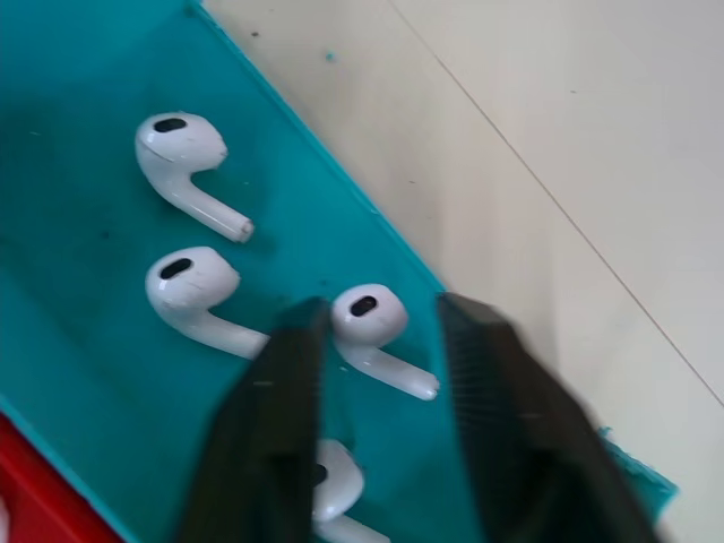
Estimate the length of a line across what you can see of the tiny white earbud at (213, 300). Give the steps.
Physical size ≈ 1.8 cm
Opposite edges: (181, 333), (238, 276)
Apparent size = sqrt((238 - 181)^2 + (333 - 276)^2) = 81 px
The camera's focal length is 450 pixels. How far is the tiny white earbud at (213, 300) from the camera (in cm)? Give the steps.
Depth = focal length * physical size / apparent size = 450 * 1.8 / 81 = 10.0 cm
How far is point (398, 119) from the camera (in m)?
0.14
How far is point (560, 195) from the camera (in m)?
0.14
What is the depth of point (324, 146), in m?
0.12
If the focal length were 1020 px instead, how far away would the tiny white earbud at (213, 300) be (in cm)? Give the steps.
Depth = focal length * physical size / apparent size = 1020 * 1.8 / 81 = 22.7 cm
